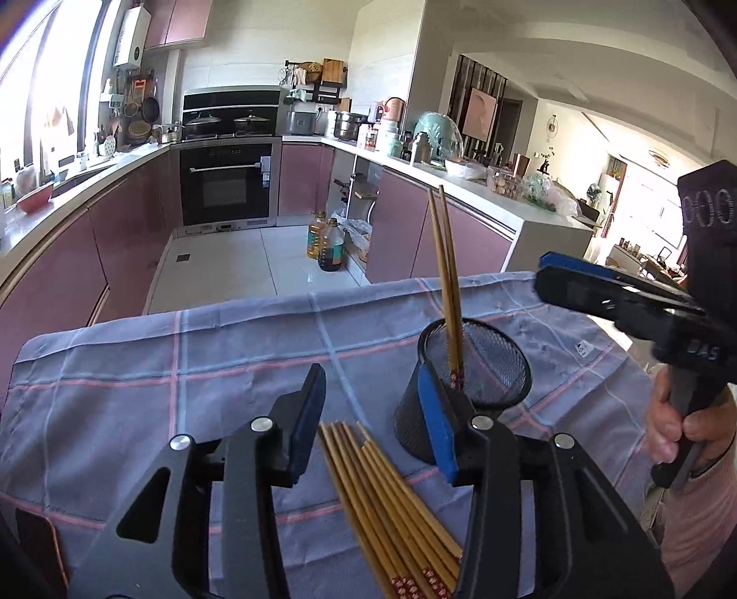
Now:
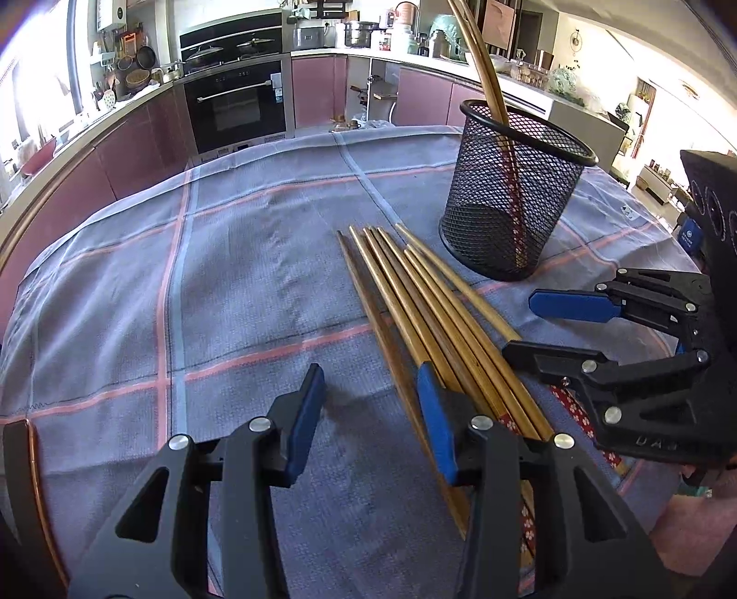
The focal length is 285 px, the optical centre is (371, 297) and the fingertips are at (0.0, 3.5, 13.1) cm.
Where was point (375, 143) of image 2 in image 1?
[347, 308]
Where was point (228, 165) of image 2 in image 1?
[213, 320]
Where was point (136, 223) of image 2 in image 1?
[132, 365]
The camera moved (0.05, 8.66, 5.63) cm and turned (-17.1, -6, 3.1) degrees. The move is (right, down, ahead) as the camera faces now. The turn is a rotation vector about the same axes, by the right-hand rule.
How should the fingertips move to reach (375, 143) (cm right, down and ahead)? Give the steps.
Match in image 1: (347, 308)
Lens distortion: too large to triangulate
Estimated depth ≈ 28.9 cm
Right of the camera ≈ 0.5 cm
Down from the camera ≈ -17.5 cm
From the fingertips = (right, down, depth) − fingertips = (0.5, -17.5, 28.9) − (0.0, 3.5, 13.1) = (0.5, -21.0, 15.8) cm
Between the fingers? no
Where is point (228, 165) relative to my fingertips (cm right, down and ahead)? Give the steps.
Match in image 1: (213, 320)
Lens distortion: too large to triangulate
Estimated depth ≈ 24.9 cm
Right of the camera ≈ -15.1 cm
Down from the camera ≈ -14.0 cm
From the fingertips = (right, down, depth) − fingertips = (-15.1, -14.0, 24.9) − (0.0, 3.5, 13.1) = (-15.1, -17.5, 11.8) cm
Between the fingers? no
